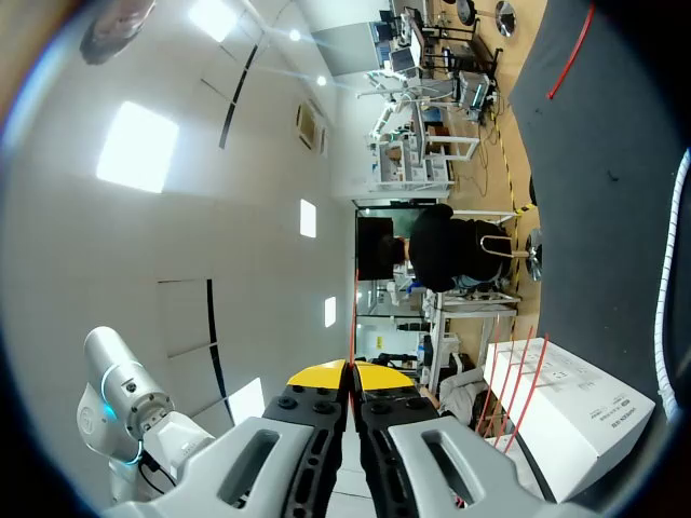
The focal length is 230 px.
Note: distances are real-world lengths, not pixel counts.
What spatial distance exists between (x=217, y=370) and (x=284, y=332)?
1359 millimetres

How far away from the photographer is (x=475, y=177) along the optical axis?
2582 mm

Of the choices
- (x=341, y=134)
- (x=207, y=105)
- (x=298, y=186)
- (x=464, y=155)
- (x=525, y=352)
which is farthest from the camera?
(x=341, y=134)

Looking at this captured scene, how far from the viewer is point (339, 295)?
5.40 m

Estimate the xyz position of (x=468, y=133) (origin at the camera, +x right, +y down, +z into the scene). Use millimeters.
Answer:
(1653, -1851, 2528)

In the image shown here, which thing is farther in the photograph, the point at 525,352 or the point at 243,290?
the point at 243,290

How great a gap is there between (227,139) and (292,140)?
1.50 m

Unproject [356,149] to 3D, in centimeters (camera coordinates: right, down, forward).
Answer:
(12.4, -255.2, 463.0)

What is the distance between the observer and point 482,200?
2.46m

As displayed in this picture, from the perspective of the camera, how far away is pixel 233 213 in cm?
204.4

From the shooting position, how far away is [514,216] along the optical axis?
5.225 feet

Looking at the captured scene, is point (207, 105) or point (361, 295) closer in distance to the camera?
point (207, 105)

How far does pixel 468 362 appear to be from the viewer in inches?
109.25

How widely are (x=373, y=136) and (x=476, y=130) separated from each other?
135.6 cm

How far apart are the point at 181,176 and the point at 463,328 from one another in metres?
4.21

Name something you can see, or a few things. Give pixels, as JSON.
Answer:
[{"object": "thin red tape", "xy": [352, 342]}]

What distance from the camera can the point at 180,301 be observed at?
141.3 centimetres

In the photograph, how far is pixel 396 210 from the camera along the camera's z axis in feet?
17.91
